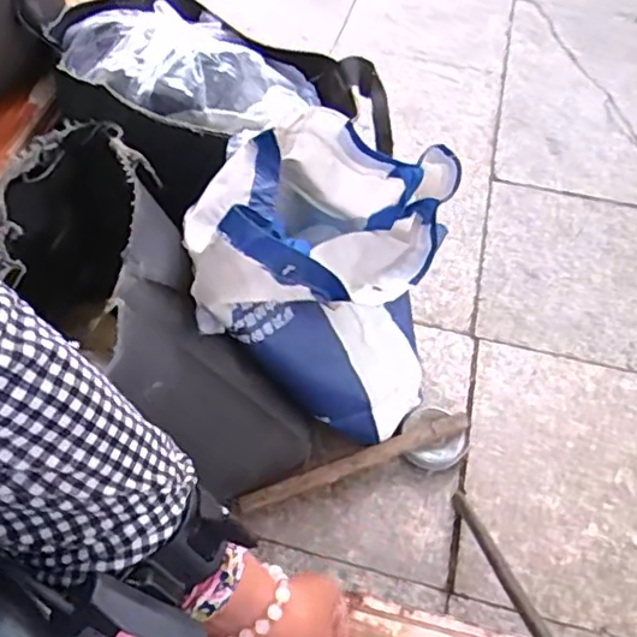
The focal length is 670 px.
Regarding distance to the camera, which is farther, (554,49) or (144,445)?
(554,49)

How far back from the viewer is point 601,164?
3.006 feet

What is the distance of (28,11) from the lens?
60.2cm

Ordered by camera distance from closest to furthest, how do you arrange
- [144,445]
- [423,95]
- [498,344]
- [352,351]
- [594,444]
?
[144,445]
[352,351]
[594,444]
[498,344]
[423,95]

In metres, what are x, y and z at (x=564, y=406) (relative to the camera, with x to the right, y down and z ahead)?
(0.247, 0.089, 0.688)

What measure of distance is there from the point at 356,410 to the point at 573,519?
0.721 ft

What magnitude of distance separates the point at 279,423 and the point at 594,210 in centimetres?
51.3

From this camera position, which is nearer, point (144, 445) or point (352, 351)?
point (144, 445)

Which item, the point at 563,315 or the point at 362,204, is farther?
the point at 563,315

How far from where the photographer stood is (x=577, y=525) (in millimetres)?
609

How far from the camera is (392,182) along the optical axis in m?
0.552

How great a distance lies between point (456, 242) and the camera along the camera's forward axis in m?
0.836

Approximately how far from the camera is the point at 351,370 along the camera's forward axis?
58.2 centimetres

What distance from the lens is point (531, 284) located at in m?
0.782

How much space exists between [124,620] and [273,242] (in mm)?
259

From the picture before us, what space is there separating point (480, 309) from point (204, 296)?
386mm

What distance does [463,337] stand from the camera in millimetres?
740

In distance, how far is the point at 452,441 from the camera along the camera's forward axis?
626 millimetres

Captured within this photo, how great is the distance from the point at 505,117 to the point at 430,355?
1.456 feet

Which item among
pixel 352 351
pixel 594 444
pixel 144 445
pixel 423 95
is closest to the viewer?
pixel 144 445

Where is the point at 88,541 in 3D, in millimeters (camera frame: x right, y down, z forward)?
(-101, 97, 289)

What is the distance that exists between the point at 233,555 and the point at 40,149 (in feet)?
1.286

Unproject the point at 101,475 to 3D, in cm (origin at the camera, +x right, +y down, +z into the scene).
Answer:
(-9.1, 6.6, 27.9)
